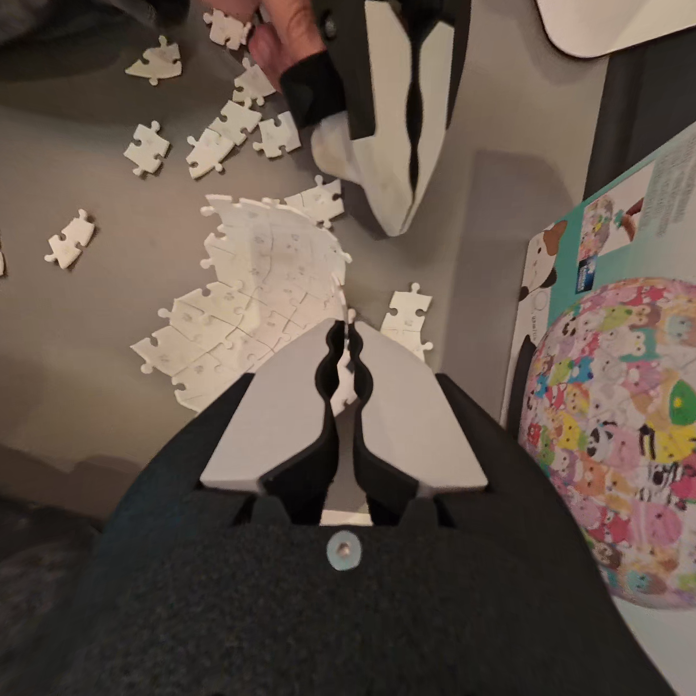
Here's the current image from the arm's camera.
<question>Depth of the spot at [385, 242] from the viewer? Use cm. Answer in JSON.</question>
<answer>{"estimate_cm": 21.1}</answer>
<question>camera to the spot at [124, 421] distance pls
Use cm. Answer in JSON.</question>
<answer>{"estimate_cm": 21.7}</answer>
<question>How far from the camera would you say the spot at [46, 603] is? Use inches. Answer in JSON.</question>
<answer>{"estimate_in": 5.6}</answer>
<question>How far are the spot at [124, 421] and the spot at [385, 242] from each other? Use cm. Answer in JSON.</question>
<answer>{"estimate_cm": 23.3}</answer>
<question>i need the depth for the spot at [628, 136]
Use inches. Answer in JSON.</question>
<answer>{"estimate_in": 8.0}</answer>
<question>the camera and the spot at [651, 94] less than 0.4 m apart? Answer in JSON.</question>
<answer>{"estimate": true}</answer>
